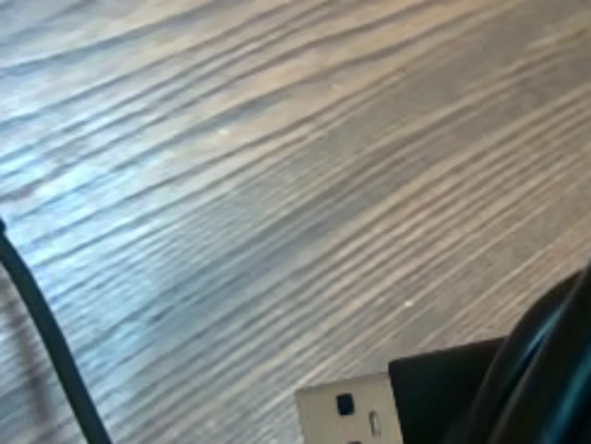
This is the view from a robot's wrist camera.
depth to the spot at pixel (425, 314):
25.0 centimeters
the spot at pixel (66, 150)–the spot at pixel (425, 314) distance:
11.3 centimeters
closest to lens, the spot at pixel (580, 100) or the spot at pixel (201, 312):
the spot at pixel (201, 312)
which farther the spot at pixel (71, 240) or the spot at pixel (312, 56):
the spot at pixel (312, 56)
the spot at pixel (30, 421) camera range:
20.9 centimeters
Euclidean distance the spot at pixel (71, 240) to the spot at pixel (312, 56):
9.1 centimeters
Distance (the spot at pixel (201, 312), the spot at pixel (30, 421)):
4.9 centimeters
